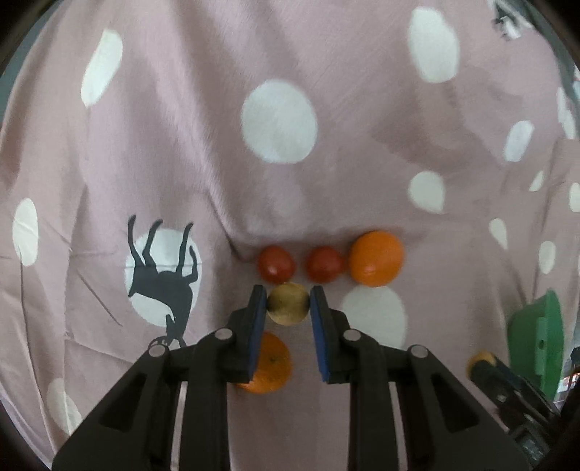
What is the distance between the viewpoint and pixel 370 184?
0.628 ft

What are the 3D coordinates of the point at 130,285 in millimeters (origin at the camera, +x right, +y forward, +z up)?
(-118, 131, -35)

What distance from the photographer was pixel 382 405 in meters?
0.043

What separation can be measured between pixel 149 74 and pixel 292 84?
0.112 meters

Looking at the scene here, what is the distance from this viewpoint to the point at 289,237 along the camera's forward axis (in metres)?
0.158

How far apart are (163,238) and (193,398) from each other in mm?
118

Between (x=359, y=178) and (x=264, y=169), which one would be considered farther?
(x=359, y=178)

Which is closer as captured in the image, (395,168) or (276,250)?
(276,250)

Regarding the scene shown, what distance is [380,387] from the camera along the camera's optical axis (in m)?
0.050

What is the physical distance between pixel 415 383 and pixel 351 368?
0.91 inches

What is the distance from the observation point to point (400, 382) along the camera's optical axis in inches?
2.43

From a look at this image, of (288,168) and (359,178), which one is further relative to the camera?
(359,178)

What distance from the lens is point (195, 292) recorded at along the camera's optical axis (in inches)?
5.15

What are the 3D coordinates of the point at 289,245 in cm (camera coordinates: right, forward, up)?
(-0.1, 16.1, -0.6)

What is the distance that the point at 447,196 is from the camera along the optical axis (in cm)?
24.0

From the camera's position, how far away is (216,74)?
116 mm

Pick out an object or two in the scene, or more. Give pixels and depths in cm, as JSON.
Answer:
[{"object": "smaller orange", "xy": [272, 366], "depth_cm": 10.9}, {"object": "large orange", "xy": [376, 258], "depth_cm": 15.3}, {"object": "small brown-yellow fruit", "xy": [288, 303], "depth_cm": 11.4}]

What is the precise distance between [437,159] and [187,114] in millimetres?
251
